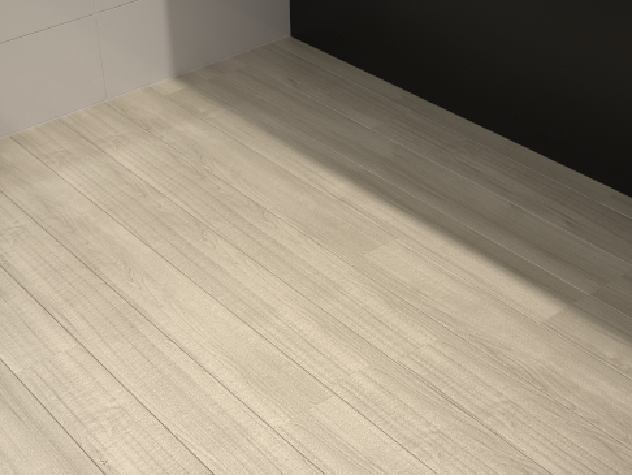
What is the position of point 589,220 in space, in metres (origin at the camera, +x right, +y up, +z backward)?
(0.66, 0.04, -2.86)

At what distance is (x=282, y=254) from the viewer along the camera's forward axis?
9.04ft

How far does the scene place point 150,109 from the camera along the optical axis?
11.1ft

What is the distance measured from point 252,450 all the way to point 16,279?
0.82m

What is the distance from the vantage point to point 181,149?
3196 millimetres

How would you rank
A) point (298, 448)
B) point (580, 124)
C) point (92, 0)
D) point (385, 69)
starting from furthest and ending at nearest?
1. point (385, 69)
2. point (92, 0)
3. point (580, 124)
4. point (298, 448)

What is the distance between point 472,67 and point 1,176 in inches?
52.2

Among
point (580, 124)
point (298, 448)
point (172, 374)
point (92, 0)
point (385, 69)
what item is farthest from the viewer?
point (385, 69)

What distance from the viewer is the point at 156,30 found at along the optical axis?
3458 mm

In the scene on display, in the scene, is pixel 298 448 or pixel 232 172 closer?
pixel 298 448

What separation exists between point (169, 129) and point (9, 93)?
0.47 m

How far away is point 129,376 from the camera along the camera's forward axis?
2.39 metres

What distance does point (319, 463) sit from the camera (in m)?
2.17

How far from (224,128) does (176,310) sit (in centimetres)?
86

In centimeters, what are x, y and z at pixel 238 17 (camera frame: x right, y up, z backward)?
(-25, 70, -364)

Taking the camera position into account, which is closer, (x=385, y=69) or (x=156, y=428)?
(x=156, y=428)

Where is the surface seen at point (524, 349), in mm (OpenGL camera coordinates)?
(432, -232, -2451)

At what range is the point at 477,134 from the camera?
3230 mm

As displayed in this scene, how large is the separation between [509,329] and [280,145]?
97 cm

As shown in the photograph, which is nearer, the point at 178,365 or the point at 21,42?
the point at 178,365

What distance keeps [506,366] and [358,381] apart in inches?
12.1

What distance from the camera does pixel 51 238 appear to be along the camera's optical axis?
282cm

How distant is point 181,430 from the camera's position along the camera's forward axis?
7.38ft
